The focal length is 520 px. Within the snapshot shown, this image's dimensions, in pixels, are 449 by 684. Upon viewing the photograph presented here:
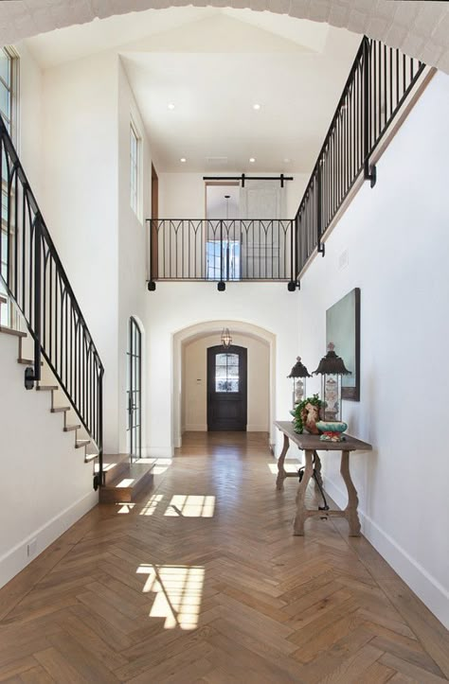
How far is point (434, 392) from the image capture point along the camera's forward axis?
9.24ft

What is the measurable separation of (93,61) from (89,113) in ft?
2.36

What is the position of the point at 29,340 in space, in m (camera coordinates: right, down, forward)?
(-2.11, -0.02, 5.60)

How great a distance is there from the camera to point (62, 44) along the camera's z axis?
6504 mm

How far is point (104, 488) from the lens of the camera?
5289 mm

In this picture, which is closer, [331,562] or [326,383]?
[331,562]

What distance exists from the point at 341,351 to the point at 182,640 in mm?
3205

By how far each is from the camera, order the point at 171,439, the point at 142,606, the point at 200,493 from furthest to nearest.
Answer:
the point at 171,439 → the point at 200,493 → the point at 142,606

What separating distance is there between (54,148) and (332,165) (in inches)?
145

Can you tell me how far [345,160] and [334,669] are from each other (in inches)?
174

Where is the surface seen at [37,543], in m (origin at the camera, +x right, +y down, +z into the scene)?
(-1.33, 1.43, 3.66)

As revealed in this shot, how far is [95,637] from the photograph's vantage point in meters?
2.52

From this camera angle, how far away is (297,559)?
144 inches

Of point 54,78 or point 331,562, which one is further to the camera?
point 54,78

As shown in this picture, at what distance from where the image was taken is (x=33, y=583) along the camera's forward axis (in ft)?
10.5

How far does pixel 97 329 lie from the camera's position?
22.1ft

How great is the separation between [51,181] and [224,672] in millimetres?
6262

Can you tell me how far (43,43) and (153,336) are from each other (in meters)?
4.63

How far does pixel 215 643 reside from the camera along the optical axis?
8.05 ft

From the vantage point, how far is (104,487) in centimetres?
530

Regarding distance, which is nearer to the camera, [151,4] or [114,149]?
[151,4]

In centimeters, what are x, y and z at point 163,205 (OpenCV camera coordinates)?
(-128, -285, 1077)

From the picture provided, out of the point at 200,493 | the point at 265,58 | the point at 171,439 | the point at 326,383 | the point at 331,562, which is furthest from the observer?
the point at 171,439
